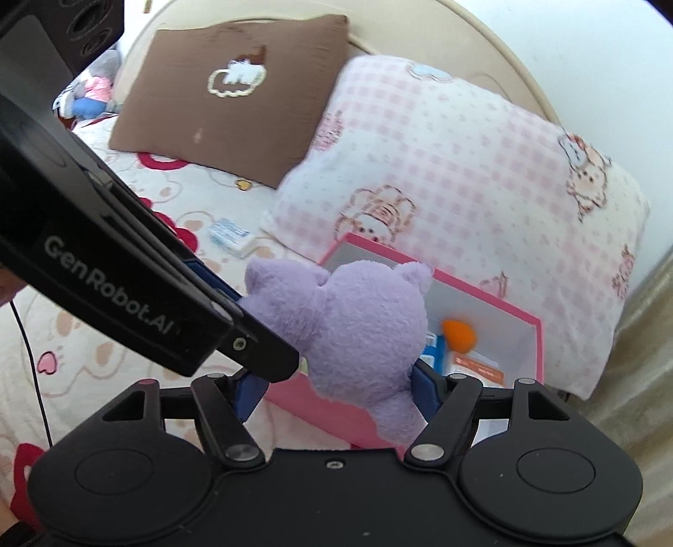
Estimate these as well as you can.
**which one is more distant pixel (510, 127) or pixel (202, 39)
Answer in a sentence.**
Comparing pixel (510, 127) with pixel (202, 39), the object at greater depth is pixel (202, 39).

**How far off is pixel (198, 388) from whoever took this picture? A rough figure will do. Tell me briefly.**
From the lens, pixel (198, 388) is about 86mm away.

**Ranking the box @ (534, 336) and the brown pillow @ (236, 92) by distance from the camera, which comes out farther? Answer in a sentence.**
Given the box @ (534, 336) and the brown pillow @ (236, 92), the farther one from the lens is the brown pillow.

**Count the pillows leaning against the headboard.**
There are two pillows leaning against the headboard.

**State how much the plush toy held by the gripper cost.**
The photo can't show what the plush toy cost.

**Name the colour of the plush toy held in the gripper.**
Light purple.

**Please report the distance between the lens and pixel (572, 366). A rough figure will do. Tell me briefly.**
The z-distance from the camera to pixel (572, 366) is 380mm.

